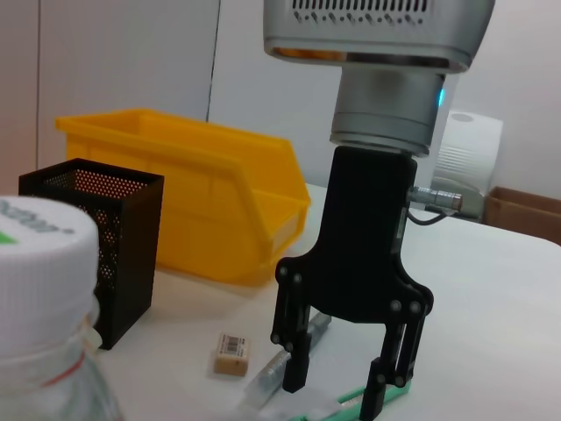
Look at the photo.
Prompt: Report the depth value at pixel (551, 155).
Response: Around 277.4cm.

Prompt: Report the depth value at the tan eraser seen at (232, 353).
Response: Around 36.5cm.

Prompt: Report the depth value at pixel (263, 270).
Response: Around 53.4cm.

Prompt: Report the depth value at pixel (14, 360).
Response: Around 9.3cm.

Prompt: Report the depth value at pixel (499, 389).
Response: Around 40.0cm.

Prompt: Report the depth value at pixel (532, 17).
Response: Around 263.2cm.

